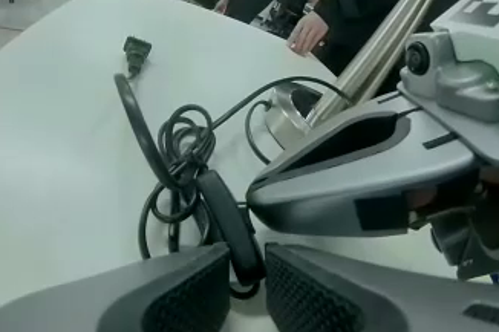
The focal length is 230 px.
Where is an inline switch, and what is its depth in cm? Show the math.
Position in the image: (231, 218)
Edge pixels: (209, 170), (258, 282)
Span in pixels = sqrt((258 - 209)**2 + (282 - 170)**2) = 122 px
Physical span ~ 6.1 cm
Distance = focal length * physical span / span in pixels = 230 * 6.1 / 122 = 11.5 cm
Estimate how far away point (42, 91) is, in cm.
14.0
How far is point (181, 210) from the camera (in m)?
0.12
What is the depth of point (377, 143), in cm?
12.1
